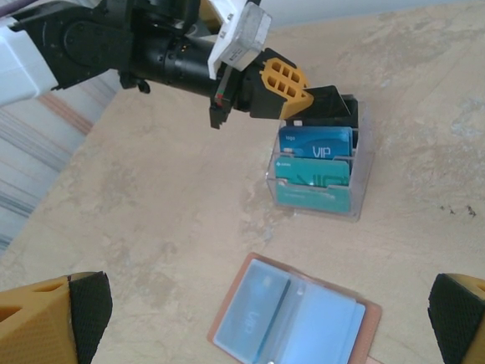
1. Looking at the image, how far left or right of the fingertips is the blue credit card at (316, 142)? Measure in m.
For the blue credit card at (316, 142): 0.05 m right.
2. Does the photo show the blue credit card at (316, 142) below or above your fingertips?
In the photo, the blue credit card at (316, 142) is above the fingertips.
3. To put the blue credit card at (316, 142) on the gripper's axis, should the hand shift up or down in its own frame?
To aim directly at the blue credit card at (316, 142), the end effector must shift, in its own frame, down.
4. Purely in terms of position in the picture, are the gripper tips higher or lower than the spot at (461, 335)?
The gripper tips are higher in the picture.
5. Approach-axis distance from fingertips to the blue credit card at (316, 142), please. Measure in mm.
I'd say 279 mm.
